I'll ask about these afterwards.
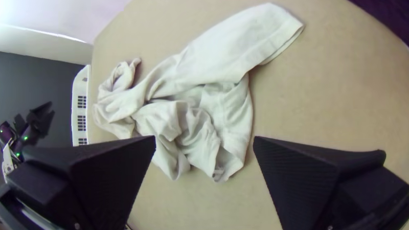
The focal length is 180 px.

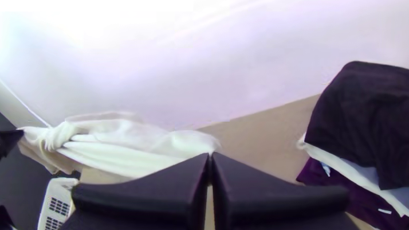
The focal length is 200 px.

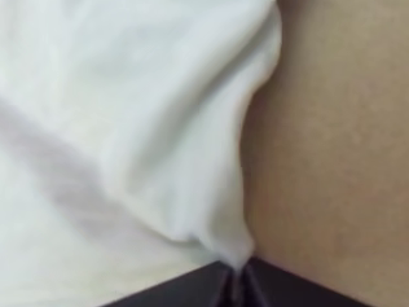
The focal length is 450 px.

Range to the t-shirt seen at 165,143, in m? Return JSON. {"result_m": 0.12}
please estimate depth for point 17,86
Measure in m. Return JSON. {"result_m": 0.14}
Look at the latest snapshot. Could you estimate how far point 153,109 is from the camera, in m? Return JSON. {"result_m": 0.12}
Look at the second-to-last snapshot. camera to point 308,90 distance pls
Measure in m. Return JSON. {"result_m": 0.56}
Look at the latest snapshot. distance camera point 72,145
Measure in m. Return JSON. {"result_m": 0.13}
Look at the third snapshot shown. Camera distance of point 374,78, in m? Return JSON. {"result_m": 0.12}
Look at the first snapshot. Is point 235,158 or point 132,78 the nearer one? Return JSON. {"result": "point 235,158"}
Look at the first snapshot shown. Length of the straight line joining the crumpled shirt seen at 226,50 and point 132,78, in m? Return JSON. {"result_m": 0.26}
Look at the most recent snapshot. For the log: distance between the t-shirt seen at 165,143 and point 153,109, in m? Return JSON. {"result_m": 0.01}
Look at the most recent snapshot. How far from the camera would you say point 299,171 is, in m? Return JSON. {"result_m": 0.12}
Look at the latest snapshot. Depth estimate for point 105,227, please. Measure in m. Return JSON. {"result_m": 0.13}
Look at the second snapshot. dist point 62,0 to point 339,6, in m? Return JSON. {"result_m": 0.74}
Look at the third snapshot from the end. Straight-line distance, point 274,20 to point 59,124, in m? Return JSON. {"result_m": 1.73}
